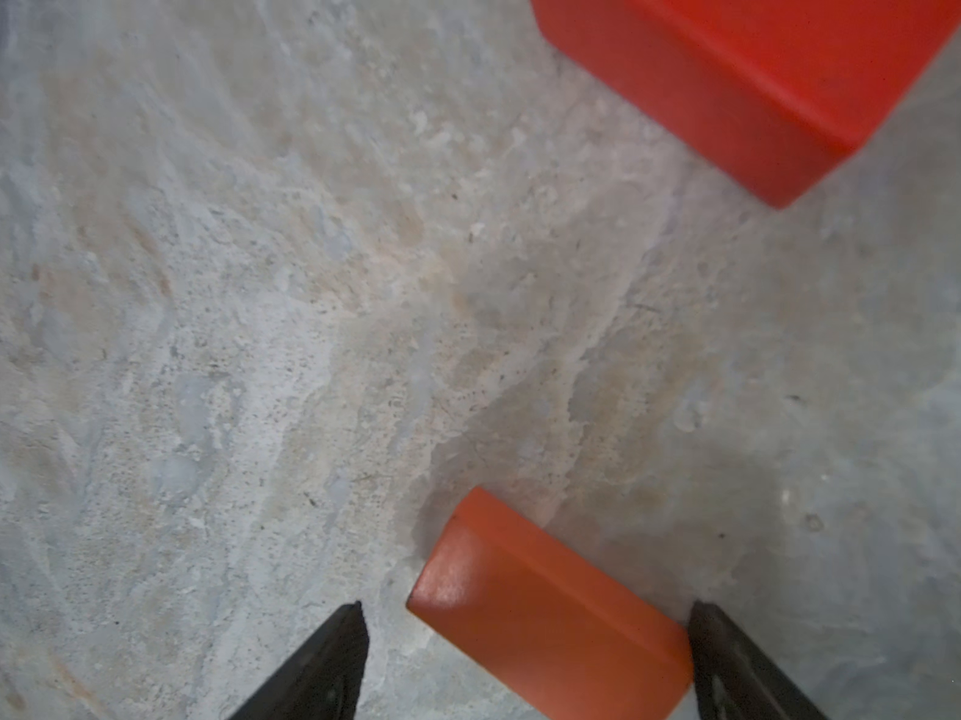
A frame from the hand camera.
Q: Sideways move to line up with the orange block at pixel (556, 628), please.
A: 0.8 centimetres to the right
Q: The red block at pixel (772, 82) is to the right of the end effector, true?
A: yes
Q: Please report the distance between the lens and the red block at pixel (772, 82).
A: 5.4 centimetres
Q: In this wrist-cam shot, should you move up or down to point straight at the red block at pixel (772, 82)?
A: up
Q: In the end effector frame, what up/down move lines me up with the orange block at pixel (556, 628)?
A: 0.5 centimetres up
